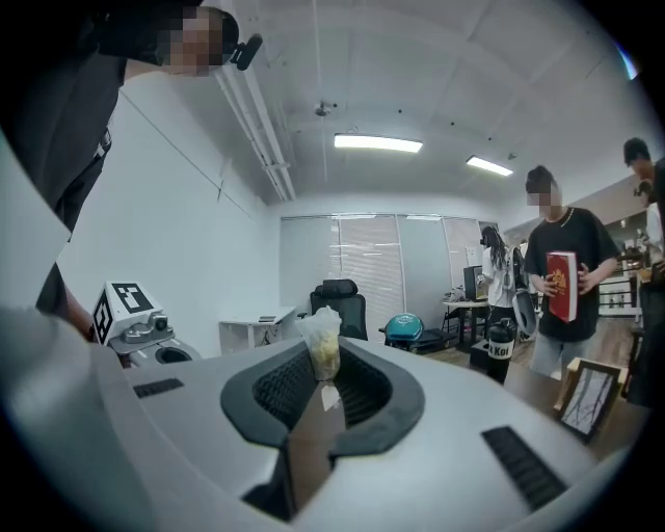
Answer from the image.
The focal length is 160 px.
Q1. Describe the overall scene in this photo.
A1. This is a wide, fisheye view of a white-walled office or workshop, seen over a gripper with a clear plastic bag between its dark pads. Several people stand around the room, one of them holding a thick book. There are also desks, an office chair and window blinds in the background.

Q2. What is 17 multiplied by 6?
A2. 102

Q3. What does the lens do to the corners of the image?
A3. It darkens them and curves the view

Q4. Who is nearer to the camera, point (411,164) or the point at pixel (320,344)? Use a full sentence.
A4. Between the point at pixel (320,344) and point (411,164), the nearer to the camera turns out to be the point at pixel (320,344).

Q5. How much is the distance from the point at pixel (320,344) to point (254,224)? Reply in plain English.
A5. Straight-line distance, the point at pixel (320,344) to point (254,224): 2.56 m.

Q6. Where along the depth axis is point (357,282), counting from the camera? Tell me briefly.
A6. Point (357,282) has a depth from the camera of 2.68 m.

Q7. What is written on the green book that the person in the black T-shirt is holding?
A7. The book that person is holding is red, not green.

